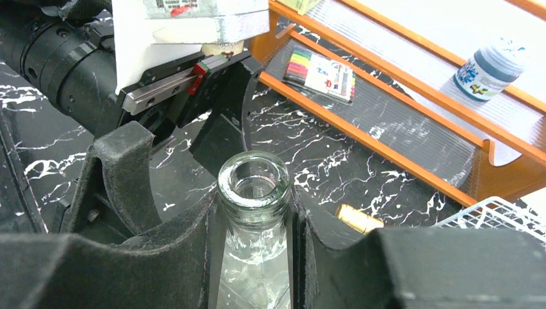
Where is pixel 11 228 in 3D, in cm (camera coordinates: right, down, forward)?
(-30.4, 8.3, 32.1)

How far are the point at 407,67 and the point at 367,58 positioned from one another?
78mm

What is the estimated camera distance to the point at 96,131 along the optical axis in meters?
0.15

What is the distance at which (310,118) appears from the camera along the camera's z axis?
52.4 cm

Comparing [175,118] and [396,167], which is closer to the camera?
[175,118]

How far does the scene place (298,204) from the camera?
110mm

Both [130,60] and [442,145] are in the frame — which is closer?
[130,60]

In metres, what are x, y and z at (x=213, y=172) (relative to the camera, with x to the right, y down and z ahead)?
(-0.053, 0.013, 0.246)

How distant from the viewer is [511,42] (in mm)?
373

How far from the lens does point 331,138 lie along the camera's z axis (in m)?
0.51

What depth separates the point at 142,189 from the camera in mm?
127

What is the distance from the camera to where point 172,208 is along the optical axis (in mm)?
376

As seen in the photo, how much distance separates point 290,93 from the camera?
1.685 feet

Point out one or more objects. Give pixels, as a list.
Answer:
- clear bottle [252,177]

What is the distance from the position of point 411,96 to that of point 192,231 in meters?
0.65

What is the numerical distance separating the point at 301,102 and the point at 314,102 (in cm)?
3.7

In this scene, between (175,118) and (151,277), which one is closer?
(151,277)

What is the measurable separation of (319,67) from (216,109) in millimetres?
397
